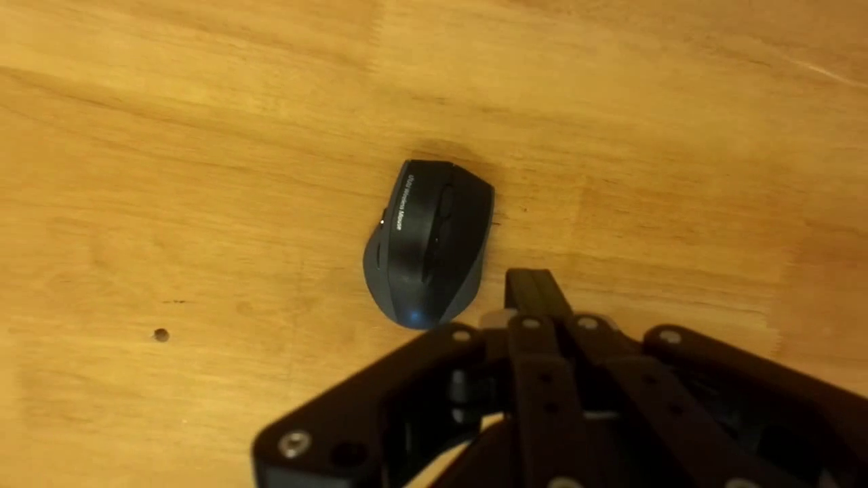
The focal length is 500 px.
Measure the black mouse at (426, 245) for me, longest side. 0.093 metres
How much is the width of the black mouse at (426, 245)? 0.062 metres
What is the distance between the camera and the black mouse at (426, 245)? 0.256 metres
